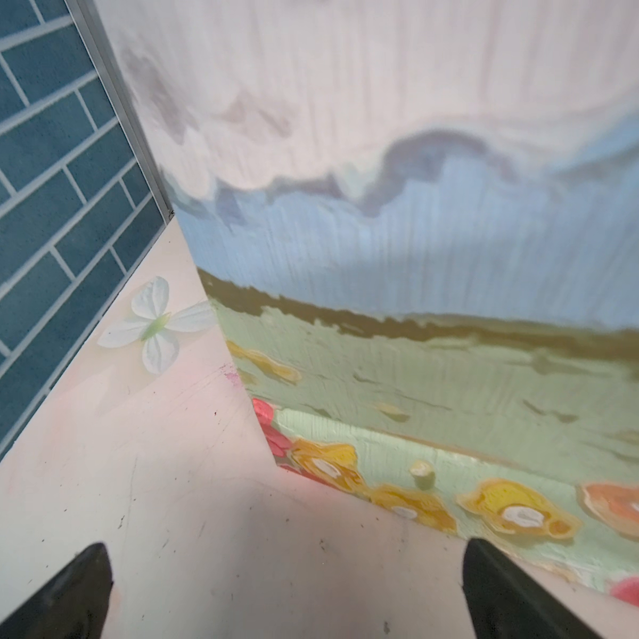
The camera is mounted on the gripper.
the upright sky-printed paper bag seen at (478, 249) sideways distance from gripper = right 3.5 centimeters
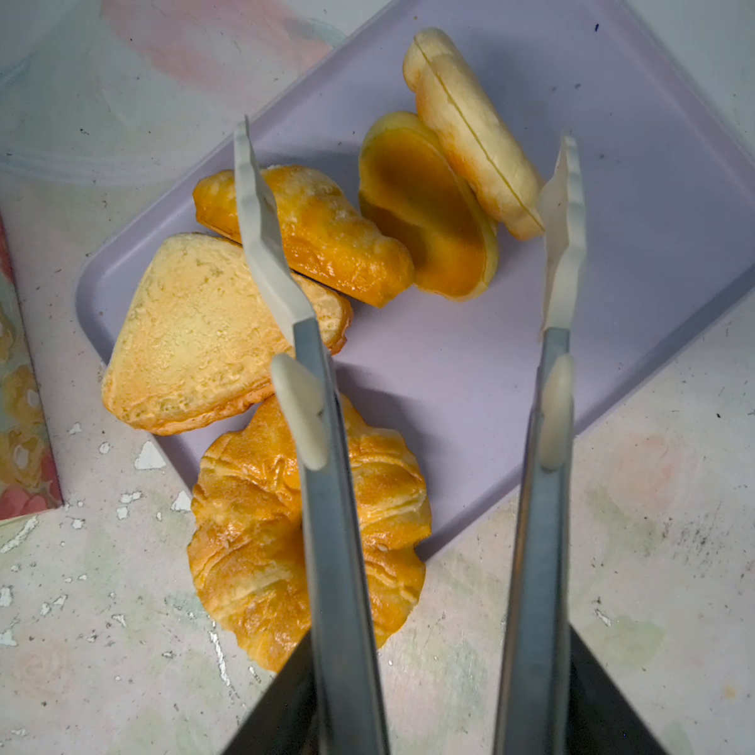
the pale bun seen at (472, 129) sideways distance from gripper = right 1.9 centimeters
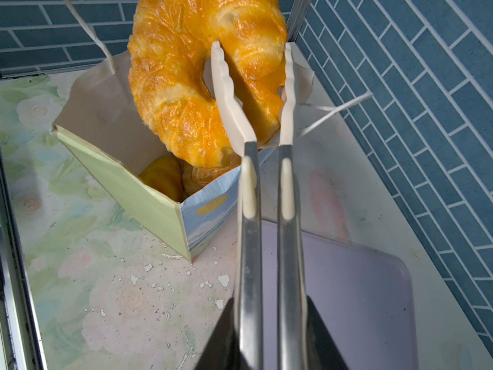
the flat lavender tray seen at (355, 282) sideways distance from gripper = right 18.9 centimeters
